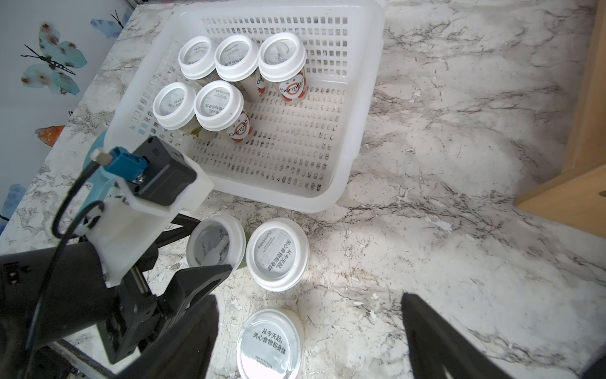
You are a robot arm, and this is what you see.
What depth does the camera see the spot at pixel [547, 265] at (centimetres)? 23.6 centimetres
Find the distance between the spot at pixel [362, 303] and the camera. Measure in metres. 0.265 metres
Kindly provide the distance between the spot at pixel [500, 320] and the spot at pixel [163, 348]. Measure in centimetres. 31.9 centimetres
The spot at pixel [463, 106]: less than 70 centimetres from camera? Yep
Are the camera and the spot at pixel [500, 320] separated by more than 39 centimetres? Nope
